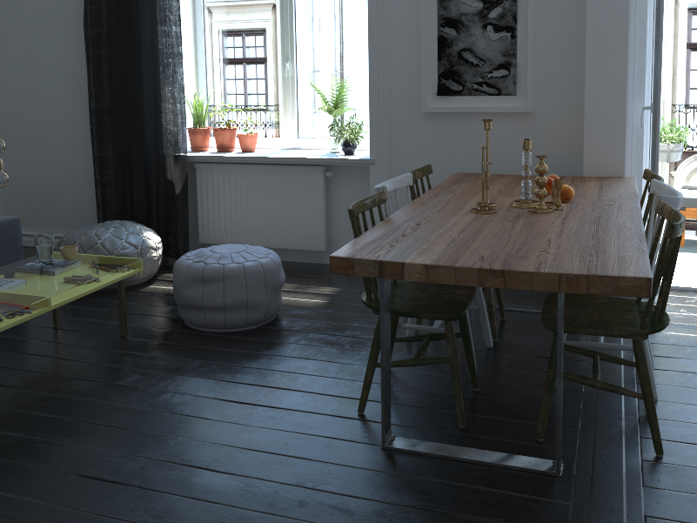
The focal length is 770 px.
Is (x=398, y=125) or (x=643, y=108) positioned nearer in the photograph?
(x=643, y=108)

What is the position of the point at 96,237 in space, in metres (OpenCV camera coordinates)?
(-1.58, -0.15, 4.79)

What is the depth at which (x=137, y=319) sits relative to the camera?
4.29 metres

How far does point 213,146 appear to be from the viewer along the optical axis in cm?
592

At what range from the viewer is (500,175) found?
4.52 m

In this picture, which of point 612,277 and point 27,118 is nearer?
point 612,277

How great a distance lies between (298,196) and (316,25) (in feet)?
4.18

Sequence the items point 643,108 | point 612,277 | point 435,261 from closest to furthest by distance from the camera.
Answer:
point 612,277, point 435,261, point 643,108

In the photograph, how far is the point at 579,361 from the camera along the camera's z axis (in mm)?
3612

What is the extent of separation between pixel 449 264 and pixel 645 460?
984 mm

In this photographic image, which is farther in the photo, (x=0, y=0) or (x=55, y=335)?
(x=0, y=0)

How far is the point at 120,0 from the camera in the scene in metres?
5.20

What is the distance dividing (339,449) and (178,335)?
149 cm

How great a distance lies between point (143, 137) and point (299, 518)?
12.0ft

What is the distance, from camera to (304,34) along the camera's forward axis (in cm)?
547

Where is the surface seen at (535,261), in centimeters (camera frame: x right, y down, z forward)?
(61, 0, 253)

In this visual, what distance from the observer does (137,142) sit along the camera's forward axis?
543cm

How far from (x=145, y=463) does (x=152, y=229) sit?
2.99 meters

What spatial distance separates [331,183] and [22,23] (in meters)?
2.75

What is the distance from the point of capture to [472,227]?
3070 mm

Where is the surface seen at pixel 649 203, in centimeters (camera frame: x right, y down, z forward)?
(136, -27, 349)

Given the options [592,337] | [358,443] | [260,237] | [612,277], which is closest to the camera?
[612,277]

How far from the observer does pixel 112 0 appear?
5219mm
